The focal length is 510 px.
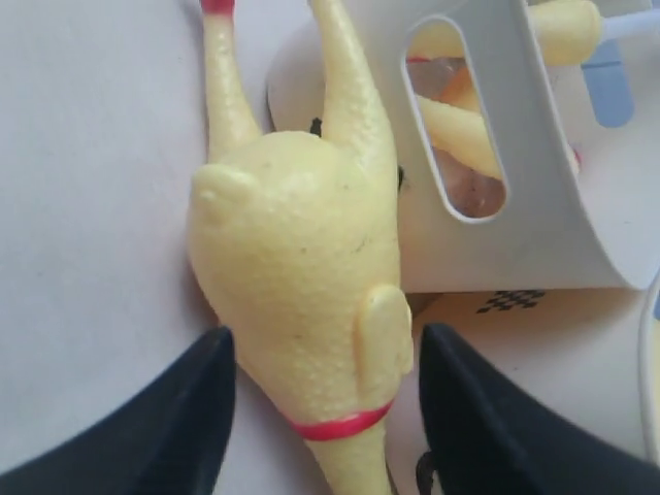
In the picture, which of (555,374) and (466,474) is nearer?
(466,474)

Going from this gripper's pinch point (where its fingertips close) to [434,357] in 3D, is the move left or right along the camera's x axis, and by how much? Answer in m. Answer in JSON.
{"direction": "right", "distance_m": 0.023}

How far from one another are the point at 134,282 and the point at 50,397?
5.0 centimetres

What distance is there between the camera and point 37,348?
17.8 cm

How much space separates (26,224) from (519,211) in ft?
0.588

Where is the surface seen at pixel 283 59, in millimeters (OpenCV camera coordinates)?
(-23, -86, 261)

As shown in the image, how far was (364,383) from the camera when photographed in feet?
0.660

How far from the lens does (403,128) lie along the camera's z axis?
20.9cm

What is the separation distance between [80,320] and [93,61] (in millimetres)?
105

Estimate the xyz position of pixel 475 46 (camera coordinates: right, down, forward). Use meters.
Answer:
(0.052, -0.064, 0.181)

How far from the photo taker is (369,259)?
0.616 feet

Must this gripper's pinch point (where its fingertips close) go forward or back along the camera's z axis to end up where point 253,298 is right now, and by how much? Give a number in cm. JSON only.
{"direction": "forward", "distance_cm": 6.1}

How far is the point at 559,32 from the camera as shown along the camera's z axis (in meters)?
0.294

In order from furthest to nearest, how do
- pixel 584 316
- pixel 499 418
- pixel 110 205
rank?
pixel 584 316 → pixel 110 205 → pixel 499 418

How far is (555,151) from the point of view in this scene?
0.175 meters

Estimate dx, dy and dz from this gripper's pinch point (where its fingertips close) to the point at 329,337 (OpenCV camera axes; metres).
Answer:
(0.001, 0.010, 0.069)

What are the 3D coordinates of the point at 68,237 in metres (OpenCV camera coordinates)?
(-0.097, 0.004, 0.192)

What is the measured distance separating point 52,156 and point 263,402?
139 mm

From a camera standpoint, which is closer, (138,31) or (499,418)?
(499,418)

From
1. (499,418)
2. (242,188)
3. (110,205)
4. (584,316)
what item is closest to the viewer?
(499,418)

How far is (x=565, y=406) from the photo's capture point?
0.673 feet

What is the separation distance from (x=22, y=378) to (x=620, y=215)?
323mm

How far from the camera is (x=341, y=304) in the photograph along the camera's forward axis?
18.4 cm

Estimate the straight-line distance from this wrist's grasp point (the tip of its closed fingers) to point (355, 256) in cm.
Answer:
6.7

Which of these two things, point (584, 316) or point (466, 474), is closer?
point (466, 474)

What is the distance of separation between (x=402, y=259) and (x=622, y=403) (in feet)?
0.336

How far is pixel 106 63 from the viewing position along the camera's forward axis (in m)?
0.216
